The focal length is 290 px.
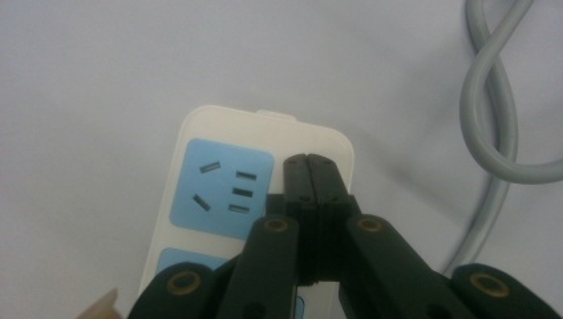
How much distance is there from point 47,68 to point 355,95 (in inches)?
6.24

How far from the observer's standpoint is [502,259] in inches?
5.48

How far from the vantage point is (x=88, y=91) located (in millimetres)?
145

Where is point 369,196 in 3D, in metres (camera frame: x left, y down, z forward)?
(-0.044, 0.018, 0.142)

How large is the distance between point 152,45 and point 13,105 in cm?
7.4

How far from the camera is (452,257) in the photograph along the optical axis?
139 millimetres

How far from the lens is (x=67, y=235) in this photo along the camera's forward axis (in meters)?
0.135

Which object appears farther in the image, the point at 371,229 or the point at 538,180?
the point at 538,180

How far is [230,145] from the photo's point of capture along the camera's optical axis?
115mm

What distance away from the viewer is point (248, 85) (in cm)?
14.8

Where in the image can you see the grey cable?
(507, 124)

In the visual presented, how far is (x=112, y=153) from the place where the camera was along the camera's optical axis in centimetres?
14.1

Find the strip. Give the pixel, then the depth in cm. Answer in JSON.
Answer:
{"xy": [219, 185], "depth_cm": 11.2}

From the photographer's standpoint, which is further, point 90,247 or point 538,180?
point 90,247

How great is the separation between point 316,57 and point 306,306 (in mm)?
117

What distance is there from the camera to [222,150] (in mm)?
114

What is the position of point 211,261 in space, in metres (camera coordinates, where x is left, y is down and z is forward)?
(0.026, 0.038, 0.107)

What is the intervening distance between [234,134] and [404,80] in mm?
96
